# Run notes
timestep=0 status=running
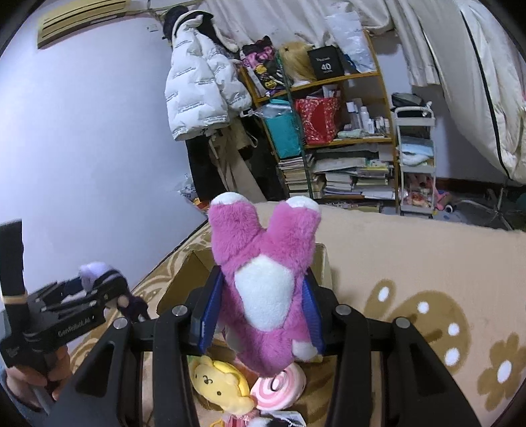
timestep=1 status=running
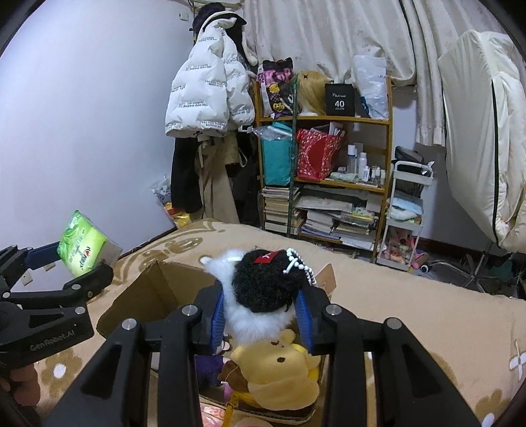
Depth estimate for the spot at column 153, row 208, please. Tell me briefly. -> 121.6 centimeters.
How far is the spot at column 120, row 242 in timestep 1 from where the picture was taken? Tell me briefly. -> About 107.1 centimeters from the camera.
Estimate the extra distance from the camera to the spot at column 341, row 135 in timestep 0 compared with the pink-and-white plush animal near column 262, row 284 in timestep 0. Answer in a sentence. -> That's about 89.0 centimeters.
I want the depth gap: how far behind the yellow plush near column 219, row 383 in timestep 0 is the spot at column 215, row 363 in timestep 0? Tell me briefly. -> Something like 3.4 centimeters.
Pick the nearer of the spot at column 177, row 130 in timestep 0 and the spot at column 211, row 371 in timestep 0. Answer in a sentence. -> That would be the spot at column 211, row 371 in timestep 0.
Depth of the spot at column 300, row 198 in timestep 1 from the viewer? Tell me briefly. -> Roughly 114.8 centimeters from the viewpoint.
